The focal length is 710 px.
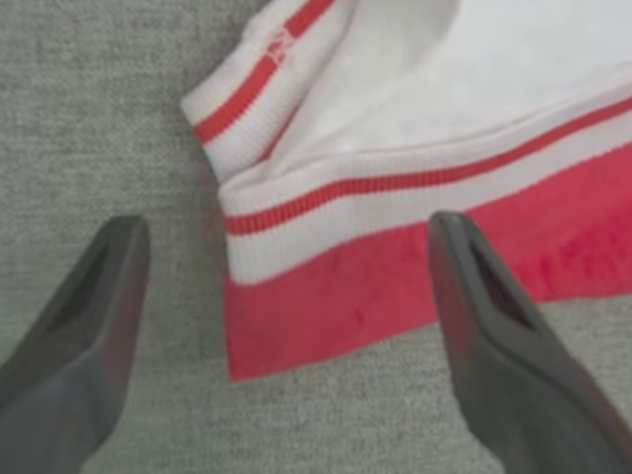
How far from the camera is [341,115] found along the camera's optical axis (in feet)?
0.396

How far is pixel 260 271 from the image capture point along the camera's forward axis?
0.415 ft

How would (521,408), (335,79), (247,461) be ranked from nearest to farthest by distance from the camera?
(521,408) < (335,79) < (247,461)

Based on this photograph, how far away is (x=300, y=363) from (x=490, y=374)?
63 mm

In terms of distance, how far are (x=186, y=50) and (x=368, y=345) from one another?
6.9 centimetres

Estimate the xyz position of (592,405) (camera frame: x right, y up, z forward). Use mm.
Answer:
(28, -17, 75)

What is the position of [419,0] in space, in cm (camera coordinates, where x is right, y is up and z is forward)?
(1.8, 4.1, 12.0)

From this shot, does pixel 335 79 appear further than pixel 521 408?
Yes

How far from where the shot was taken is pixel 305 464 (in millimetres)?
148

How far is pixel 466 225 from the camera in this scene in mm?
101

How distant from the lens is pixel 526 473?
0.076m

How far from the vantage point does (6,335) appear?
0.122m

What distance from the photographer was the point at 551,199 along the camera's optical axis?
5.77 inches

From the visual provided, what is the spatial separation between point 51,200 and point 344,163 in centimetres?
5.1

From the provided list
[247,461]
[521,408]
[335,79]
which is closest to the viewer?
[521,408]

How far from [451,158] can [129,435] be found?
0.079 m

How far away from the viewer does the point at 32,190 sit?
0.118m

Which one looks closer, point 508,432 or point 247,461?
point 508,432

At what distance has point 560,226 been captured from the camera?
15.2 centimetres

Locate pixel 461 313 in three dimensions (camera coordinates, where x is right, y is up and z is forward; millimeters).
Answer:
(18, -10, 92)

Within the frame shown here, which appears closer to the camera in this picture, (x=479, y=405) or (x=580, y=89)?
(x=479, y=405)

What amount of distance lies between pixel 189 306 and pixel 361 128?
0.046 meters

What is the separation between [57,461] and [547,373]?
53 millimetres
